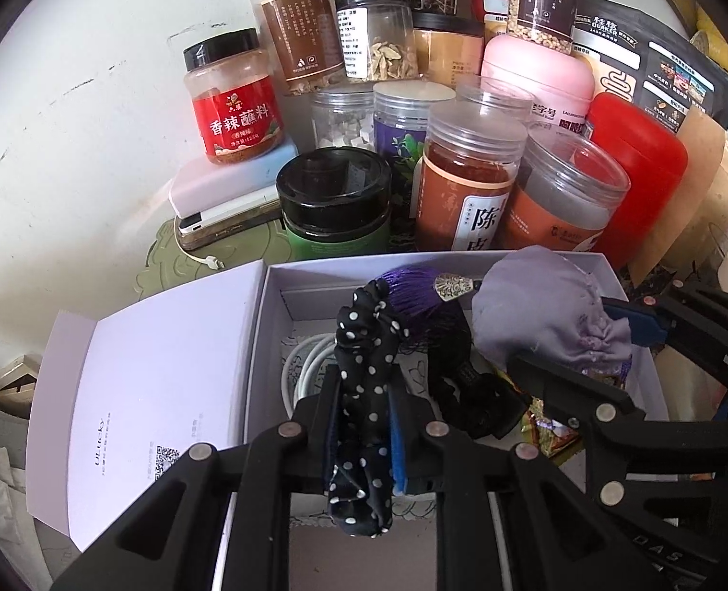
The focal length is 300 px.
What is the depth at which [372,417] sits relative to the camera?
9.7 cm

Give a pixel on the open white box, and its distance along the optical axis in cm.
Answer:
(463, 267), 16.2 cm

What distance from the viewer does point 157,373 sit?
13.2 centimetres

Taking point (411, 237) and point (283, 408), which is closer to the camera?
point (283, 408)

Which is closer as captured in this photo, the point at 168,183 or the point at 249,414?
the point at 249,414

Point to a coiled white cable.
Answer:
[305, 363]

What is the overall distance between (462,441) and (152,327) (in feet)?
0.61

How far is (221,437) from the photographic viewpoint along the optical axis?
0.330ft

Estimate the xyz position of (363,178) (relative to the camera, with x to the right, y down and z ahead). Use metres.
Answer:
(0.000, -0.070, 0.166)

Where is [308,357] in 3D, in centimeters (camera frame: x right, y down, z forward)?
(-2.5, 2.8, 13.1)

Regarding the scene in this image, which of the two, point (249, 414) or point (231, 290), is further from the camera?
point (231, 290)

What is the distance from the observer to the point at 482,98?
15.5 centimetres

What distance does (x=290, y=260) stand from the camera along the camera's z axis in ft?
0.75

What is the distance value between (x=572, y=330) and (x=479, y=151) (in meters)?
0.10

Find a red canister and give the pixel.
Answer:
[641, 171]

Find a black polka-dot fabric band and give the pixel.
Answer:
[368, 396]

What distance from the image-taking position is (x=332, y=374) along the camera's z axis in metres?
0.11

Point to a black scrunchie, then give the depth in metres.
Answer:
(468, 396), 0.152 metres

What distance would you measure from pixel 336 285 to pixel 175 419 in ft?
0.38

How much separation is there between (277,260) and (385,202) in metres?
0.10

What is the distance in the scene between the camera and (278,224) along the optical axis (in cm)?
25.2

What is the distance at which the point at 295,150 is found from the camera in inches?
8.74
